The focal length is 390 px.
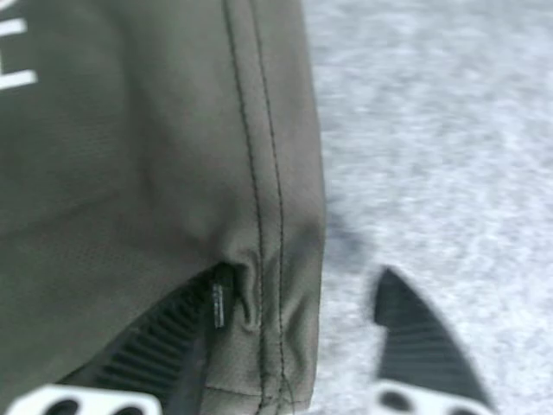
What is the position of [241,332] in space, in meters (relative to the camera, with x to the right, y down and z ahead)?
(-0.011, 0.045, 0.139)

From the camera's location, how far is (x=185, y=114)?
0.134 metres

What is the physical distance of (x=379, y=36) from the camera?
120mm

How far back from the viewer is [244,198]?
137 millimetres

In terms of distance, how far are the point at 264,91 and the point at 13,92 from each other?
0.269 feet

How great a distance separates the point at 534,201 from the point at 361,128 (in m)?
0.061

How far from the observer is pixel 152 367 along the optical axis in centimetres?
8.7

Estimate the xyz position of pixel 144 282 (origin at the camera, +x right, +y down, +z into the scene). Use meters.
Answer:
(-0.046, 0.029, 0.144)

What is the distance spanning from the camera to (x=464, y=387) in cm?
7.8

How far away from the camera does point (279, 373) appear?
0.453 ft

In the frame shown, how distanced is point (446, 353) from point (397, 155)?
0.064m

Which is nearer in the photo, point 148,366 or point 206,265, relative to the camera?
point 148,366

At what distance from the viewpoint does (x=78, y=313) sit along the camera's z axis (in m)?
0.140

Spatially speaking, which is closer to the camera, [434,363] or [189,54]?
[434,363]

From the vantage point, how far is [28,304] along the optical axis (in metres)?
0.138

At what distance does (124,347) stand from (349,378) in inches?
3.20

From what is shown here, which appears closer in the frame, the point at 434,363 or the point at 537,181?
the point at 434,363

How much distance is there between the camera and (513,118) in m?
0.123

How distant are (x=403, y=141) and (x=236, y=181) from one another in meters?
0.057

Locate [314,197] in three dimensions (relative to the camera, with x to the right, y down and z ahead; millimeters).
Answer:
(15, -2, 135)

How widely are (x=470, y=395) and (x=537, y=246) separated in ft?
0.251
